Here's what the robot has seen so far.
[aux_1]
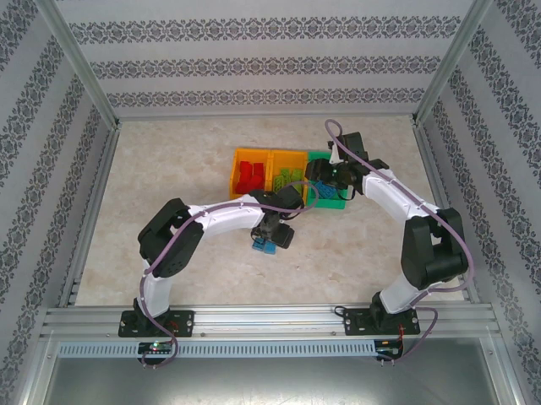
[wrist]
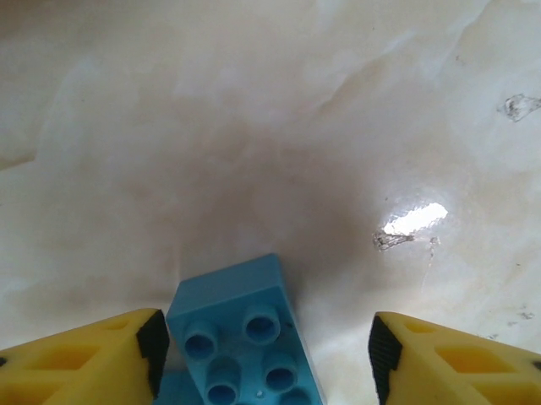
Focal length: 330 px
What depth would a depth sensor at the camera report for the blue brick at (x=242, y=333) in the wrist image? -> 85 mm
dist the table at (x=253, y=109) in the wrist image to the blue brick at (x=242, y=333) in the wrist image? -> 59 mm
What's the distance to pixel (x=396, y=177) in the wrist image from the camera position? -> 96 mm
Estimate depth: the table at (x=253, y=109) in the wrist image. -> 90 mm
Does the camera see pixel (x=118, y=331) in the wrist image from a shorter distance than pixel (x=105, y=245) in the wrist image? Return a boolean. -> true
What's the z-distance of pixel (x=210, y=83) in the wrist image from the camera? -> 87 mm
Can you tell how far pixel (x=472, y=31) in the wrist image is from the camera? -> 86 mm
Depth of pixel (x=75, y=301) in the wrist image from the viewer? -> 104 mm
